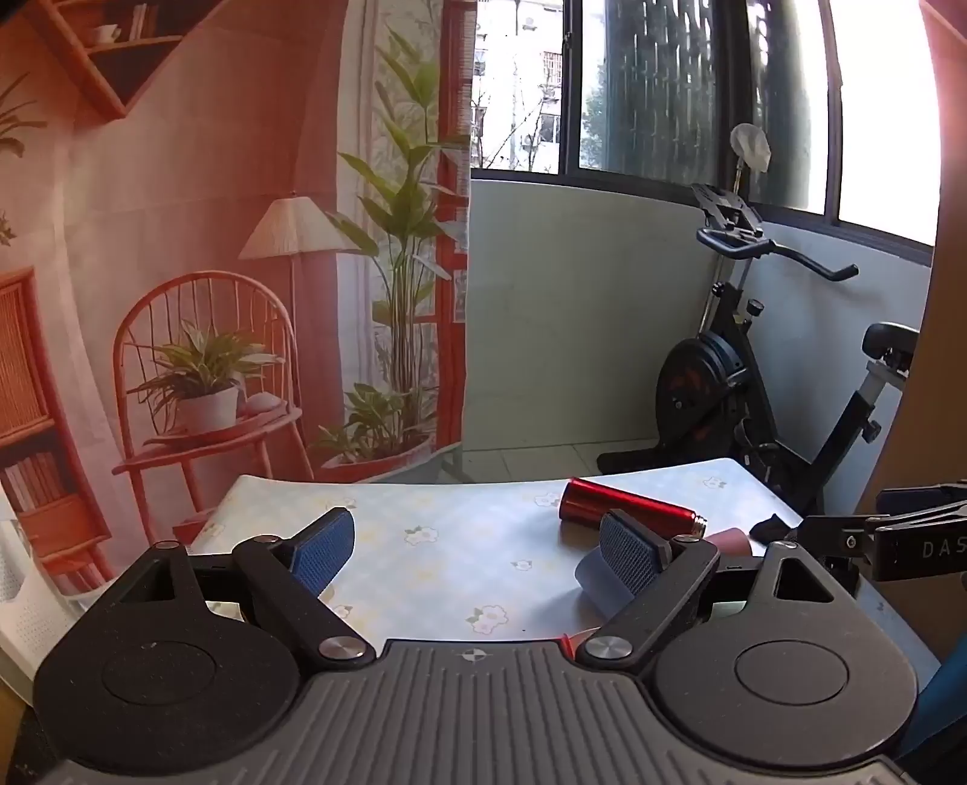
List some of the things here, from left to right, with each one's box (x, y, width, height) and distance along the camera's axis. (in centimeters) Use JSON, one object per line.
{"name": "printed curtain", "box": [0, 0, 475, 594], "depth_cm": 72.2}
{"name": "red plastic object", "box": [559, 478, 148, 61], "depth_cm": 57.0}
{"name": "black exercise bike", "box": [597, 185, 322, 330], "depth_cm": 124.2}

